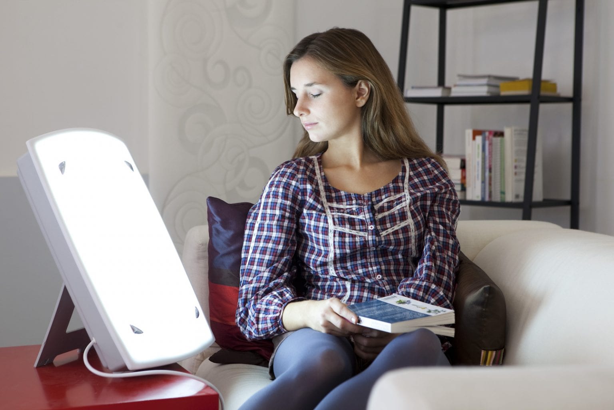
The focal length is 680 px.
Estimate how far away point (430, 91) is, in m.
2.947
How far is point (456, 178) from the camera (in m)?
2.953
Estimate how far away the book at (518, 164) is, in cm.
283.0
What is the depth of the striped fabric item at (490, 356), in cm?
146.6
